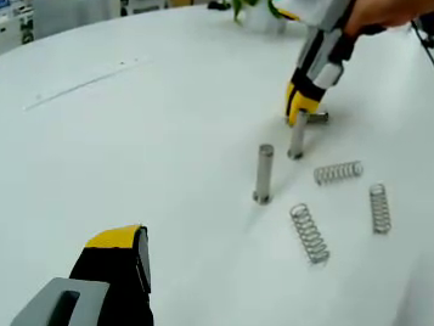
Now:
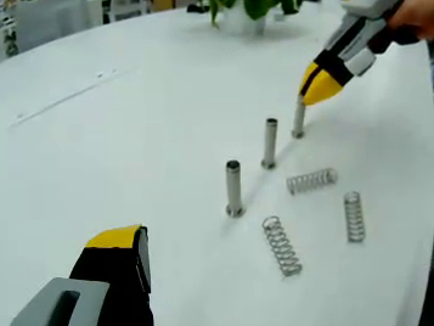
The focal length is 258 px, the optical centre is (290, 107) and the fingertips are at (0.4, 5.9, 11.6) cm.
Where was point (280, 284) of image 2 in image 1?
[305, 273]
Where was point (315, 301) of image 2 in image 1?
[341, 289]
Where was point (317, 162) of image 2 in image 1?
[342, 155]
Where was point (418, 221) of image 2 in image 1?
out of view
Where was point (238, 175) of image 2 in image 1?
[271, 160]
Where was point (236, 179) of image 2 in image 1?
[268, 163]
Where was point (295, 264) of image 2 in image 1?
[323, 251]
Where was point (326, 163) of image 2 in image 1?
[352, 156]
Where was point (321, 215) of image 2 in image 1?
[347, 206]
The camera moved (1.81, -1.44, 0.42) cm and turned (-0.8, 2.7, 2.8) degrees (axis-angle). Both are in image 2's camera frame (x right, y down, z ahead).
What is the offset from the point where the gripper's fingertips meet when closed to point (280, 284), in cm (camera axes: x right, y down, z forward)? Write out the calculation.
Match in image 1: (305, 273)
Lens distortion: too large to triangulate
Depth ≈ 16.5 cm
Right of the camera ≈ -0.8 cm
Down from the camera ≈ 13.5 cm
Offset = (right, down, depth) - fingertips = (-0.8, 13.5, 16.5) - (0.4, 5.9, 11.6) = (-1.2, 7.6, 4.9) cm
Between the fingers? no
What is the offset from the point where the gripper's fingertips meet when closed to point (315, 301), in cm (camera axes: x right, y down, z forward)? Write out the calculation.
Match in image 1: (341, 289)
Lens distortion: too large to triangulate
Depth ≈ 15.3 cm
Right of the camera ≈ 1.9 cm
Down from the camera ≈ 14.5 cm
Offset = (right, down, depth) - fingertips = (1.9, 14.5, 15.3) - (0.4, 5.9, 11.6) = (1.5, 8.6, 3.7) cm
Between the fingers? no
